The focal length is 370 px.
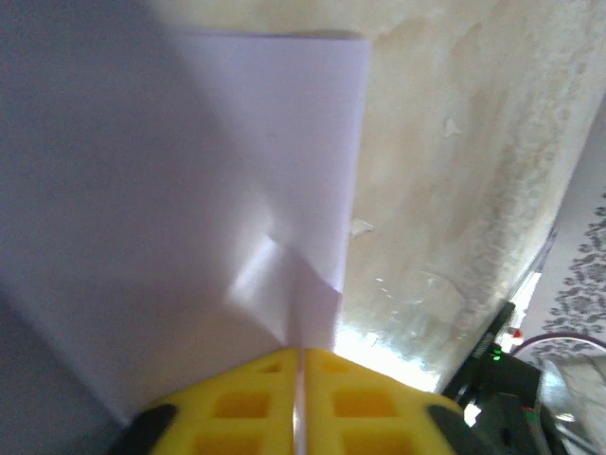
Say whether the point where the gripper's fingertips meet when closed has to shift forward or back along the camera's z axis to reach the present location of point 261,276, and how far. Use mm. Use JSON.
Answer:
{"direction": "back", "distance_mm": 18}

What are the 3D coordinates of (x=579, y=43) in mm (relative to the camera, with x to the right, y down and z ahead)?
(172, -114, 225)

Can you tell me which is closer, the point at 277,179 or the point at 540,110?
the point at 277,179

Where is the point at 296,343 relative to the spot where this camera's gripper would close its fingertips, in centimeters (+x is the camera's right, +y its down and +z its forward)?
(-0.1, -0.5, 0.3)

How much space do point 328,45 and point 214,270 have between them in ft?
0.147

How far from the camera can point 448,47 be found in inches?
3.98

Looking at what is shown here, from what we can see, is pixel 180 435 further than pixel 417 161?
No

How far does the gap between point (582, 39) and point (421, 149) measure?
20.2 cm

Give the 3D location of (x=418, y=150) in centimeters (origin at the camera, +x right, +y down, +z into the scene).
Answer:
(3.5, -2.4, 10.9)

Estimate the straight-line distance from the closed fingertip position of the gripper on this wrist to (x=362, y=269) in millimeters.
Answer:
33

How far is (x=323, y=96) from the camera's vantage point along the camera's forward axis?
70mm

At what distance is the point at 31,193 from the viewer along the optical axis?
41 millimetres

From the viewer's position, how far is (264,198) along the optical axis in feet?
0.224

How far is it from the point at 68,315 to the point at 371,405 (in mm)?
56

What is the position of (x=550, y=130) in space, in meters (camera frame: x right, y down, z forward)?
(0.175, -0.069, 0.254)

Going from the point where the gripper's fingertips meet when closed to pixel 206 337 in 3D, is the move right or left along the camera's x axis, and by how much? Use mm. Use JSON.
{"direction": "left", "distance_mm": 18}

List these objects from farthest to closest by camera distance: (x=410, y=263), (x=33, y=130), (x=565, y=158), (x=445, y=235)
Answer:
1. (x=565, y=158)
2. (x=445, y=235)
3. (x=410, y=263)
4. (x=33, y=130)

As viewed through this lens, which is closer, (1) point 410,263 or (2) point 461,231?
(1) point 410,263

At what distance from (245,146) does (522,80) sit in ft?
0.517

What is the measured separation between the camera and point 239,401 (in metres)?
0.072

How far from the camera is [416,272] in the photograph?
5.77 inches

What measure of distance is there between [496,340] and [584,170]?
0.300 m

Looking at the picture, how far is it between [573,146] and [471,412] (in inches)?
11.12

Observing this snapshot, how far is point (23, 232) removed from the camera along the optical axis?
4.1cm

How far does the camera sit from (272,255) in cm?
7.6

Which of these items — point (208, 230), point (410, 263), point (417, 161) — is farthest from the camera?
point (410, 263)

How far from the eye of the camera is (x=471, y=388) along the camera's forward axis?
0.345m
